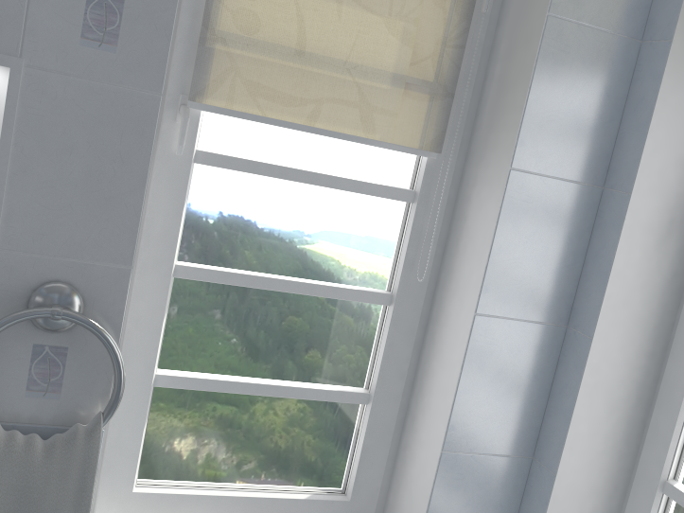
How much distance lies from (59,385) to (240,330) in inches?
17.7

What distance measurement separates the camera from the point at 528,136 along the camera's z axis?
1.83 metres

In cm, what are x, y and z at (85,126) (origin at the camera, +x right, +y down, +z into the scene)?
(-47, -24, 153)

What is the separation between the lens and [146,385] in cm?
187

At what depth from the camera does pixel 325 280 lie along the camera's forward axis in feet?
6.47

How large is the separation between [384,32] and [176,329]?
806 millimetres

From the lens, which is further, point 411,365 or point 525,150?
point 411,365

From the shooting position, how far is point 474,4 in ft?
6.27

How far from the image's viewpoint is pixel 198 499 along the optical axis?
1.97 m

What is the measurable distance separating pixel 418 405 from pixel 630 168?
75 centimetres

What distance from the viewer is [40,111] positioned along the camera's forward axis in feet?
4.92

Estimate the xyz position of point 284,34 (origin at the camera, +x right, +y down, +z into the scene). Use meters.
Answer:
(-0.12, -0.47, 1.78)

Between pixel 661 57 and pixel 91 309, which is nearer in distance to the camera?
pixel 91 309

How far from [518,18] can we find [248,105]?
64 centimetres

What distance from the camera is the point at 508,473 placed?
6.60ft

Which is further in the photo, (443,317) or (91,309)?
(443,317)

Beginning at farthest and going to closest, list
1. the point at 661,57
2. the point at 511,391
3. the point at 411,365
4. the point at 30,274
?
1. the point at 411,365
2. the point at 511,391
3. the point at 661,57
4. the point at 30,274

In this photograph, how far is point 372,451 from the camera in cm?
209

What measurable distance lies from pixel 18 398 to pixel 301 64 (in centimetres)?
89

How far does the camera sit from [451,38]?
6.27 ft

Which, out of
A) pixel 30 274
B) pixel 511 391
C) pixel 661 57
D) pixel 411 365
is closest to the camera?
pixel 30 274

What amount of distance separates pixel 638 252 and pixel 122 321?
1.12 m

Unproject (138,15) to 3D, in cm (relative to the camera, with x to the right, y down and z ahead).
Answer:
(-37, -43, 152)
